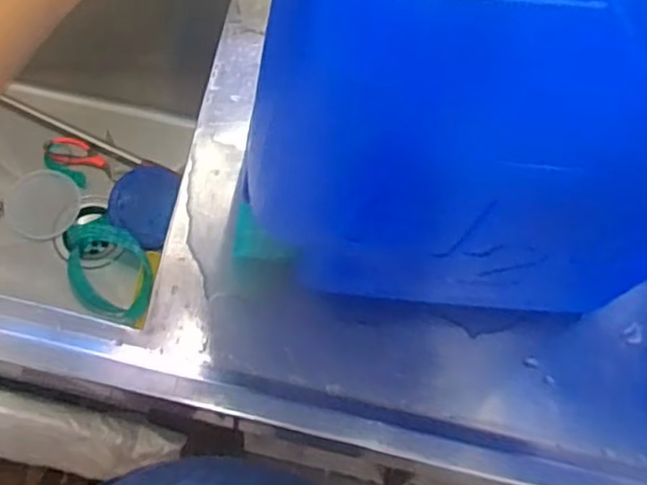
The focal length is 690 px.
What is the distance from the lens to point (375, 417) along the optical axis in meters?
0.60

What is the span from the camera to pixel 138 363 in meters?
0.57

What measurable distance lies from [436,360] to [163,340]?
22.9cm

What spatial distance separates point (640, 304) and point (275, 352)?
327mm

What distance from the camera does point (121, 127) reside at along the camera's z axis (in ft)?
3.51

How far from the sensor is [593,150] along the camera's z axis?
406 millimetres

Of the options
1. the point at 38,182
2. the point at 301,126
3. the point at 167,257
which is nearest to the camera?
the point at 301,126

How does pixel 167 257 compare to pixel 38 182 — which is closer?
pixel 167 257

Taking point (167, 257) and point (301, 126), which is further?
point (167, 257)

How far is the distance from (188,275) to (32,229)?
18.87 inches

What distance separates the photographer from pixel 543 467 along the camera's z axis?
2.060 ft

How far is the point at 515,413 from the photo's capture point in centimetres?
63.0

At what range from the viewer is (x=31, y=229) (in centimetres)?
97.2

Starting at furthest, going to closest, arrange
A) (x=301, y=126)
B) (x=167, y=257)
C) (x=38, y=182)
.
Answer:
(x=38, y=182) → (x=167, y=257) → (x=301, y=126)

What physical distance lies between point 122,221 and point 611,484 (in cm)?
66.6

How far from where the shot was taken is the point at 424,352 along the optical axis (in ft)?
2.07

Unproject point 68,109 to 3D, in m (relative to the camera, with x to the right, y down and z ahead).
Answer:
(-0.413, -0.214, 1.052)

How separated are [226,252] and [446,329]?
0.656ft

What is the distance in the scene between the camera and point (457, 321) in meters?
0.65

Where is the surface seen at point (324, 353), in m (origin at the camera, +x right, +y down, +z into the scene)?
(-0.004, 0.087, 0.605)

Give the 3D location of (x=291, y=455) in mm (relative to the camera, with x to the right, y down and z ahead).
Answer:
(-77, 408, 1460)

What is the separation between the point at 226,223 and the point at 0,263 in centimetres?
47.0
